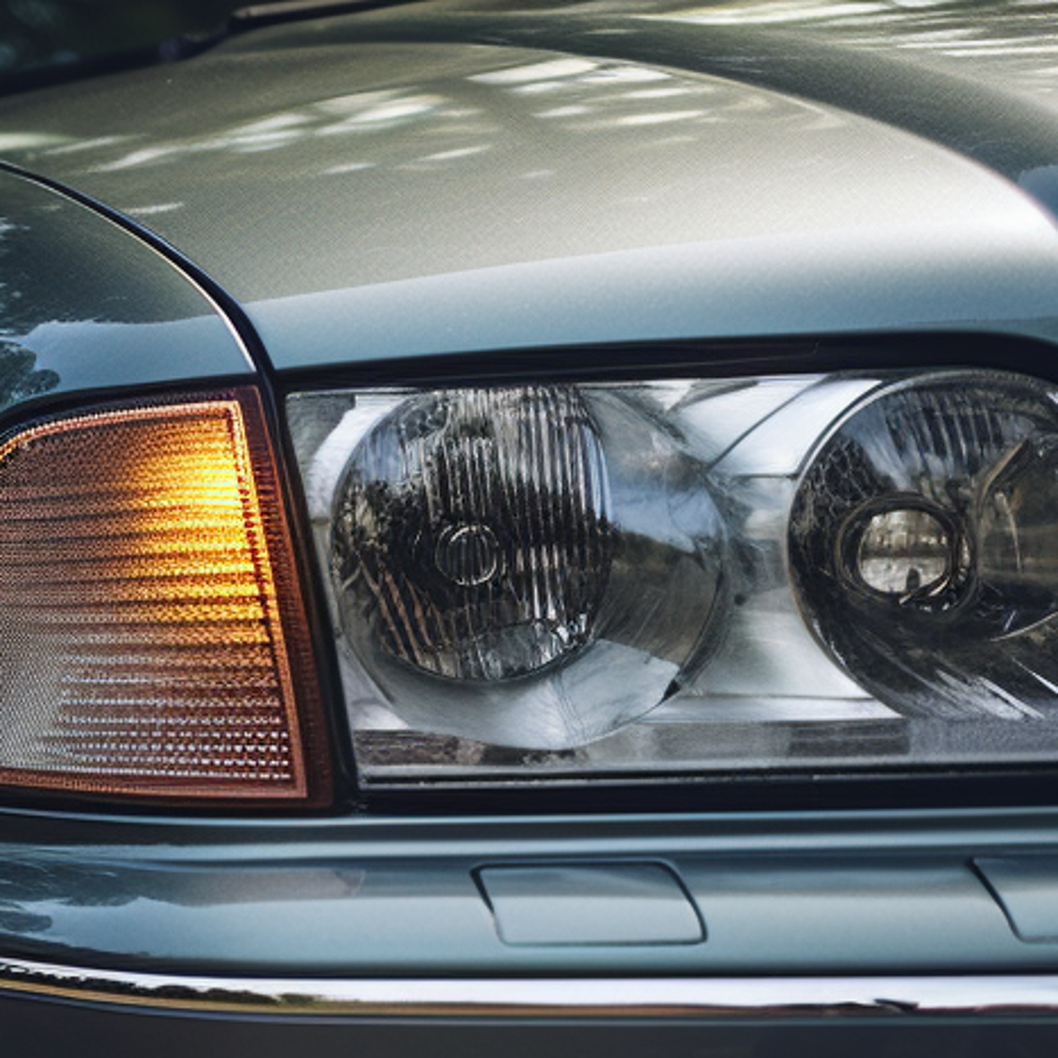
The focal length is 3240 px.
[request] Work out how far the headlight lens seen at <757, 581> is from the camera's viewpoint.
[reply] I'd say 1.44 m.
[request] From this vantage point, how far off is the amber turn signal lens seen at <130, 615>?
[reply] Estimated at 1.48 m.
